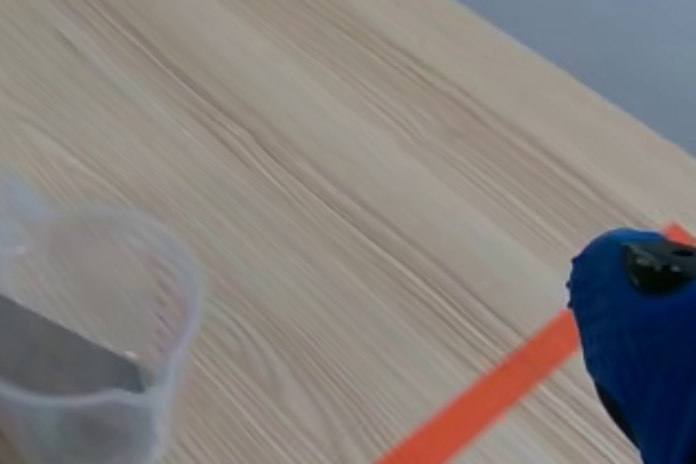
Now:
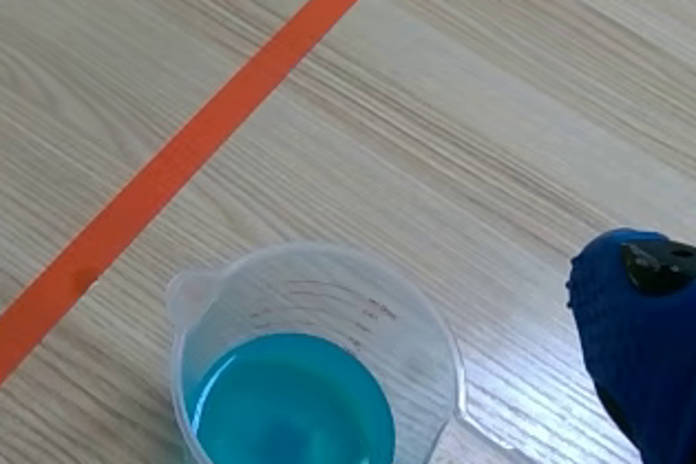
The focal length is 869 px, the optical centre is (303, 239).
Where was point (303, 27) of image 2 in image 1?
[542, 349]
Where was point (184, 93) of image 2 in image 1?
[410, 402]
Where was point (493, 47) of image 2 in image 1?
out of view
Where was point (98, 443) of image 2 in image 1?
out of view
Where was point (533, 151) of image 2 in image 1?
out of view
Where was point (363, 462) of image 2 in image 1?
out of view
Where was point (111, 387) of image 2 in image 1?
out of view
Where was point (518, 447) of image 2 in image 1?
out of view
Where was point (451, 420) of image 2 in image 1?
out of view
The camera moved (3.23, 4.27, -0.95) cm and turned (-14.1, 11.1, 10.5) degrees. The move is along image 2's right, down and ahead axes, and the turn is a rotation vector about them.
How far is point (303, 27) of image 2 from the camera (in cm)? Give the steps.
Same point in image 1: (542, 349)
Lens distortion: small
With the camera's turn undone = (542, 349) rotated by (14.1, -11.1, -10.5) degrees = (365, 105)
Shift in y = 105 - 27 = 78 px
Pixels from centre = 105 - 239 = -134 px
Depth = (focal length · move down - pixels from centre · move ahead) / shift = (869 · 4.27 - (-134) · (-0.95)) / 78 = (3710.63 - 127.3) / 78 = 3583.33 / 78 = 45.9 cm
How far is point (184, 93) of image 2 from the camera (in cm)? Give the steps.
Same point in image 1: (410, 402)
Lens distortion: small
With the camera's turn undone = (410, 402) rotated by (14.1, -11.1, -10.5) degrees = (249, 180)
Shift in y = 180 - 93 = 87 px
Pixels from centre = 180 - 239 = -59 px
Depth = (focal length · move down - pixels from centre · move ahead) / shift = (869 · 4.27 - (-59) · (-0.95)) / 87 = (3710.63 - 56.05) / 87 = 3654.58 / 87 = 42.0 cm
